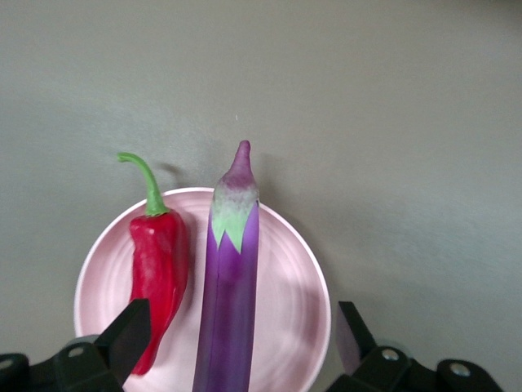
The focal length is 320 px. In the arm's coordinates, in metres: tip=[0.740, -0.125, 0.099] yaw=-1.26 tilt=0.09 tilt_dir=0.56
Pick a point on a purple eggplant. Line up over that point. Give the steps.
Purple eggplant: at (232, 287)
Where the gripper would land: (249, 292)
Offset right in the image ≈ -0.011 m
Offset up in the image ≈ 0.006 m
Image right, in the arm's axes = (cos(yaw), sin(yaw)) = (cos(-1.26), sin(-1.26)) = (0.306, -0.952)
Image up, in the arm's axes = (-sin(yaw), cos(yaw)) = (0.952, 0.306)
Move = offset right × image right + offset up × image up = -0.011 × (0.306, -0.952) + 0.006 × (0.952, 0.306) = (0.002, 0.012) m
Target = tip + move = (0.740, -0.125) + (0.002, 0.012) = (0.742, -0.113) m
Length of the move = √(0.002² + 0.012²) = 0.012 m
Lined up to begin with (within 0.02 m)? 0.012 < 0.02, so yes
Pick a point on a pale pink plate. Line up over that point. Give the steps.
Pale pink plate: at (289, 269)
Where the gripper would land: (249, 292)
Offset right in the image ≈ 0.029 m
Offset up in the image ≈ 0.005 m
Image right, in the arm's axes = (cos(yaw), sin(yaw)) = (cos(-1.26), sin(-1.26)) = (0.306, -0.952)
Image up, in the arm's axes = (-sin(yaw), cos(yaw)) = (0.952, 0.306)
Move = offset right × image right + offset up × image up = 0.029 × (0.306, -0.952) + 0.005 × (0.952, 0.306) = (0.014, -0.026) m
Target = tip + move = (0.740, -0.125) + (0.014, -0.026) = (0.754, -0.151) m
Length of the move = √(0.014² + (-0.026)²) = 0.030 m
Lined up to begin with (within 0.02 m)? 0.030 ≥ 0.02, so no
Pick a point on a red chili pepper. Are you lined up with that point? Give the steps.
Red chili pepper: at (159, 261)
Where the gripper would land: (249, 292)
Offset right in the image ≈ -0.065 m
Offset up in the image ≈ 0.019 m
Image right, in the arm's axes = (cos(yaw), sin(yaw)) = (cos(-1.26), sin(-1.26)) = (0.306, -0.952)
Image up, in the arm's axes = (-sin(yaw), cos(yaw)) = (0.952, 0.306)
Move = offset right × image right + offset up × image up = -0.065 × (0.306, -0.952) + 0.019 × (0.952, 0.306) = (-0.002, 0.068) m
Target = tip + move = (0.740, -0.125) + (-0.002, 0.068) = (0.738, -0.057) m
Length of the move = √((-0.002)² + 0.068²) = 0.068 m
Lined up (within 0.02 m)? 0.068 ≥ 0.02, so no
